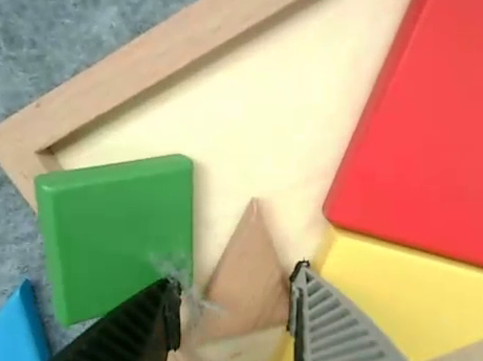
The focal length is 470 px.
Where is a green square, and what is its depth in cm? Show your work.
Pixel: (116, 234)
Edge pixels: (45, 251), (192, 230)
Apparent size = sqrt((192 - 45)**2 + (251 - 230)**2) = 148 px
Physical size ~ 3.5 cm
Depth = focal length * physical size / apparent size = 470 * 3.5 / 148 = 11.1 cm
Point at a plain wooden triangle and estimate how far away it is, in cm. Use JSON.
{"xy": [244, 266], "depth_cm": 12.3}
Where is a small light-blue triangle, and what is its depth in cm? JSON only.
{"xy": [7, 345], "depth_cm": 13.4}
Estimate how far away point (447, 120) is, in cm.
10.4
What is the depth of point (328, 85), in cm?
10.9
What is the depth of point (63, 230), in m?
0.104
